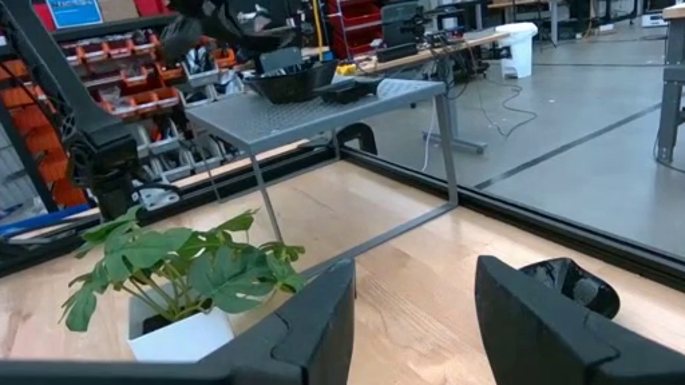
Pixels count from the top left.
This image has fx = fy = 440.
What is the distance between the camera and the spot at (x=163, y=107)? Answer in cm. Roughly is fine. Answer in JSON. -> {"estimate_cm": 209}
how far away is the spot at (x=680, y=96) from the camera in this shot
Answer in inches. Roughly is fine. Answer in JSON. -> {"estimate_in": 87}
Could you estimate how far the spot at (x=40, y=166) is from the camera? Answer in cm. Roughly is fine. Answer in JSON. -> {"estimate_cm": 233}
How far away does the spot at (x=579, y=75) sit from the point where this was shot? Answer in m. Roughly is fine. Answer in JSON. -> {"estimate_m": 4.38}
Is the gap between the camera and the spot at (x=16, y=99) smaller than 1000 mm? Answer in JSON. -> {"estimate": false}
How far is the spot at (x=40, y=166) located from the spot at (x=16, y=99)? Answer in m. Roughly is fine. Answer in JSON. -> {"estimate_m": 0.34}
